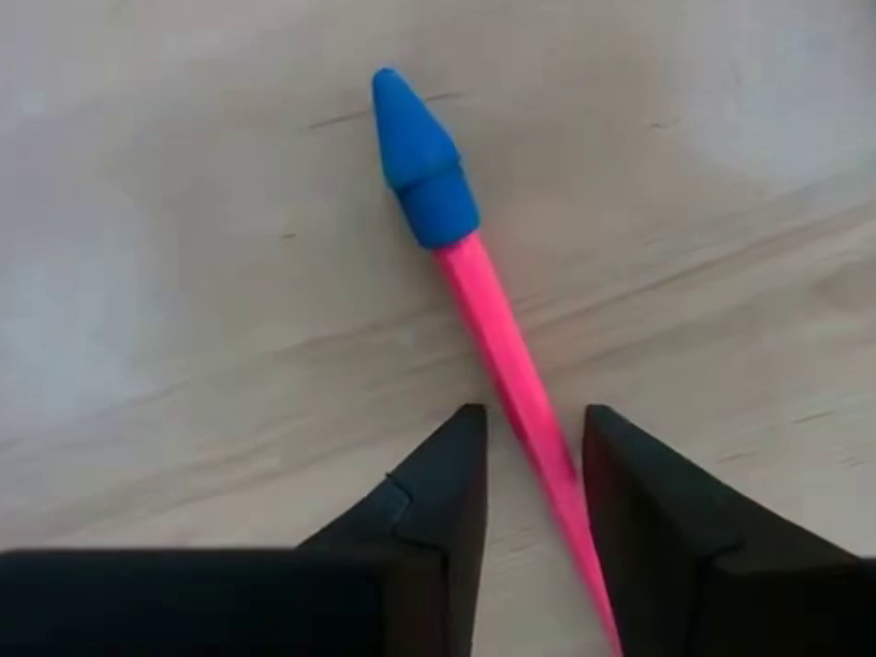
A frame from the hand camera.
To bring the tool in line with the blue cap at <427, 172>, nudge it left.
